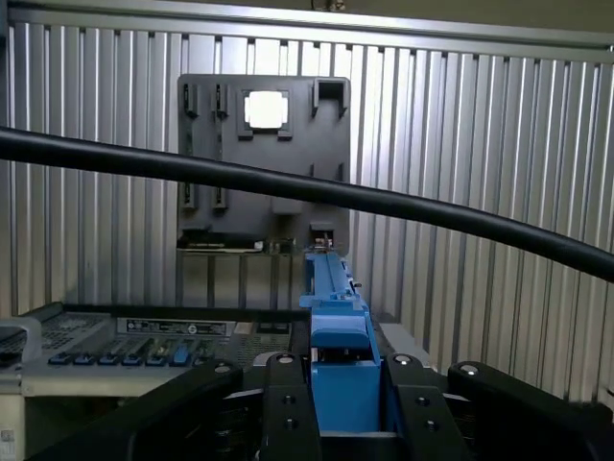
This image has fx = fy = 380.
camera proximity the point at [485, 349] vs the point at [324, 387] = the point at [324, 387]
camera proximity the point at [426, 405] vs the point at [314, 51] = the point at [426, 405]
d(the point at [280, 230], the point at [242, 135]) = 0.121 m
